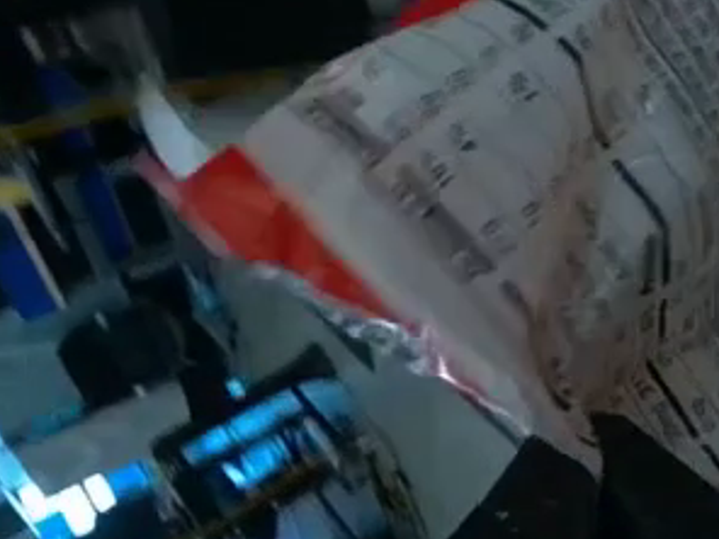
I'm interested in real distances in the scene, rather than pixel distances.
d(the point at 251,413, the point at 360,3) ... 2.66 m.
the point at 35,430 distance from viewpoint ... 4.37 m.
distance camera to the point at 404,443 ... 3.68 m.
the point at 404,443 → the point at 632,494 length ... 3.70 m.
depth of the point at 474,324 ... 0.09 m.
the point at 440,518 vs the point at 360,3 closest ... The point at 360,3.
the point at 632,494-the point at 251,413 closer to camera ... The point at 632,494.
